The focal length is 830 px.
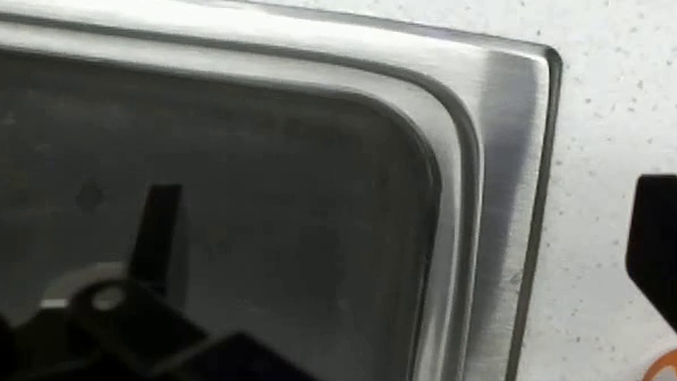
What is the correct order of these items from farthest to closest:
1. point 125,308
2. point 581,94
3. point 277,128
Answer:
point 277,128 → point 581,94 → point 125,308

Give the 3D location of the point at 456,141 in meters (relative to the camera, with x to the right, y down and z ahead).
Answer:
(0.058, -0.025, 0.422)

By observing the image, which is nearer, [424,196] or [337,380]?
[424,196]

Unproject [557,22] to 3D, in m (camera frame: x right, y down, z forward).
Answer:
(0.104, -0.082, 0.408)

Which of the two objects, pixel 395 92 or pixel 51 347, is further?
pixel 395 92

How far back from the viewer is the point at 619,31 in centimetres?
40.8

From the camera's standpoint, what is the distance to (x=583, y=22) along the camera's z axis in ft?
1.339

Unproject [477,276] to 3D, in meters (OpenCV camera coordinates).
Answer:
(0.069, 0.043, 0.434)

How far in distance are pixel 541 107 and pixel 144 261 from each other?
31.8cm

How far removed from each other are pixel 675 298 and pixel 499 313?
0.948ft

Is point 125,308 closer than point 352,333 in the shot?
Yes

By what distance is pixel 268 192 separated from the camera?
0.570 m

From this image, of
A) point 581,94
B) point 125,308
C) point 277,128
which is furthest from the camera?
point 277,128

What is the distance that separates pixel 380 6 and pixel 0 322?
1.072ft

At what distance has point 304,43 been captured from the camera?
1.339 ft

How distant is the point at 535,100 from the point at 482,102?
0.025 m

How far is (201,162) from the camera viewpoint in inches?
22.42

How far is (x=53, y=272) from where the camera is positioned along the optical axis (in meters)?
0.600

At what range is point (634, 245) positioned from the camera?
6.65 inches

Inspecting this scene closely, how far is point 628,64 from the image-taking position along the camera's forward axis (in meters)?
0.412

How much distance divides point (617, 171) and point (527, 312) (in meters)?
0.084

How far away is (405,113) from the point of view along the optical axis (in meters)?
0.425

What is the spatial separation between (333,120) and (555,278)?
0.595ft
